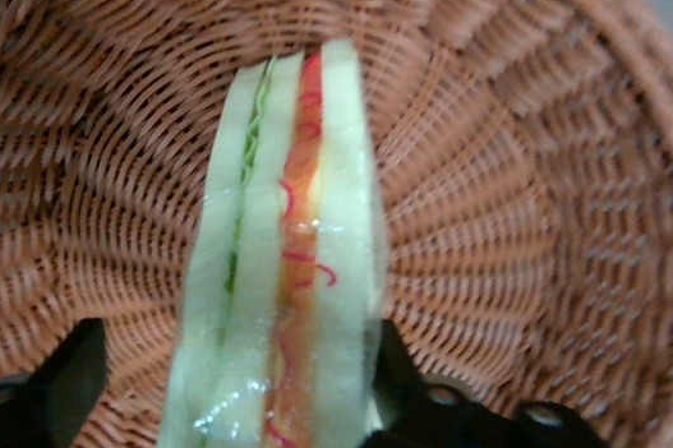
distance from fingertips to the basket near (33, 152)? 4.4 inches
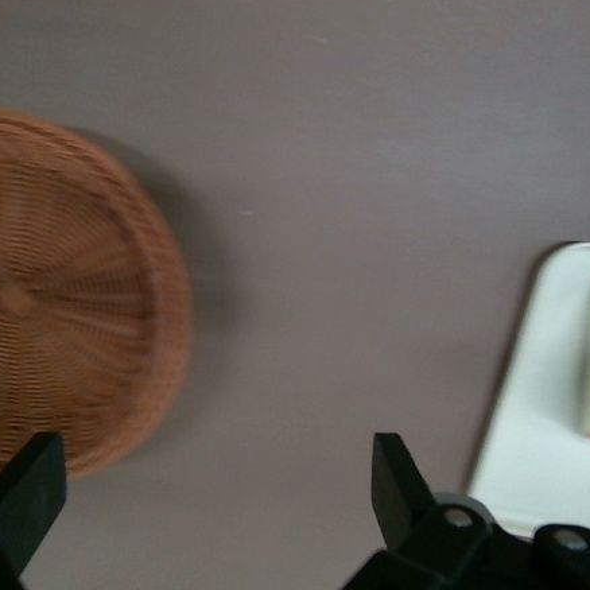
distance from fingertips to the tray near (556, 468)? 16.4 inches
